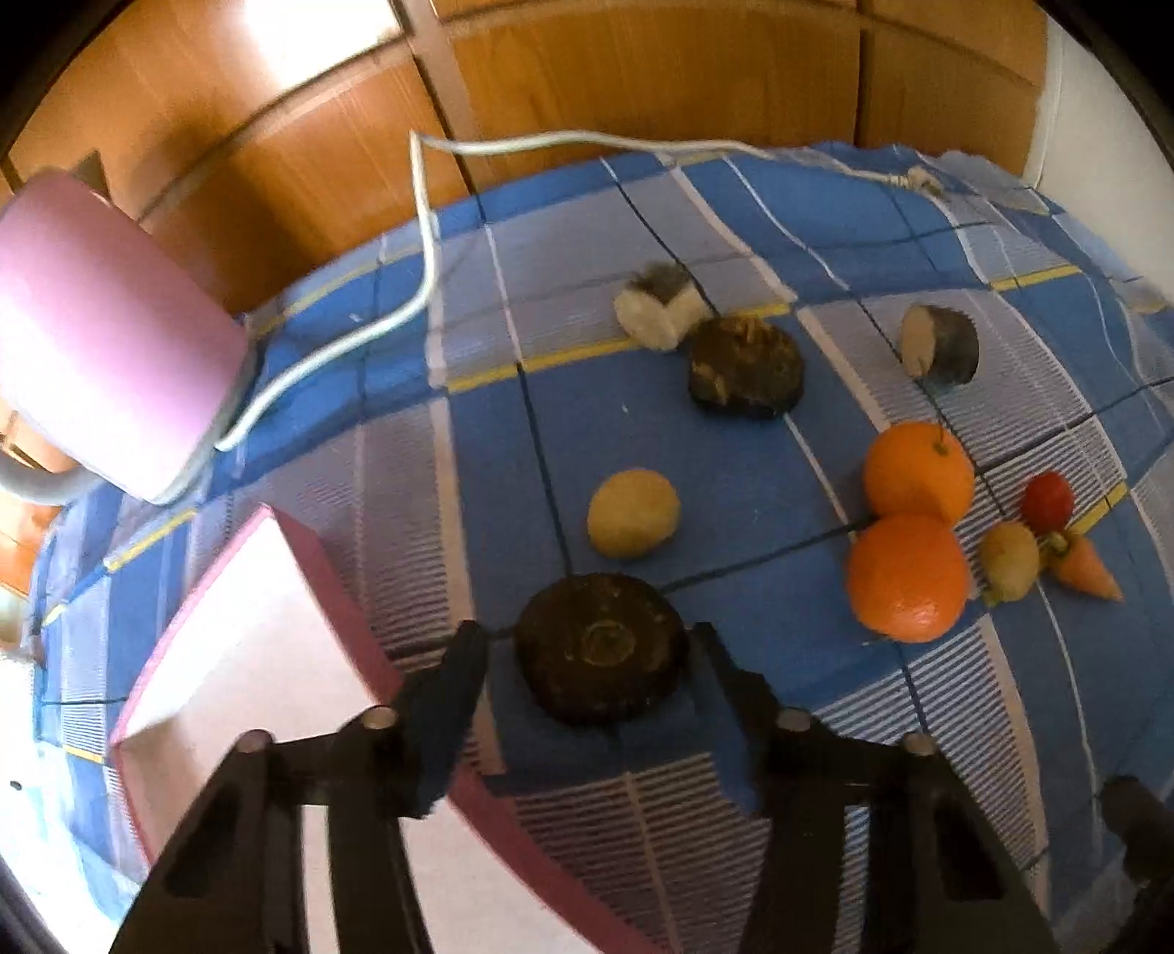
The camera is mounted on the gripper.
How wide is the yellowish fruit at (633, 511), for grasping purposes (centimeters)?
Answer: Around 2.8 centimeters, I'd say.
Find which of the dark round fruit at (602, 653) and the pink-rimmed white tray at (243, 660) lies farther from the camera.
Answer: the pink-rimmed white tray
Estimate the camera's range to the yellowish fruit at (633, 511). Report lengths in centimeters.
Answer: 13.1 centimeters from the camera.
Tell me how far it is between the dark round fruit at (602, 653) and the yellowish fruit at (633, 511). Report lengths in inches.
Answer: It's about 1.7 inches.
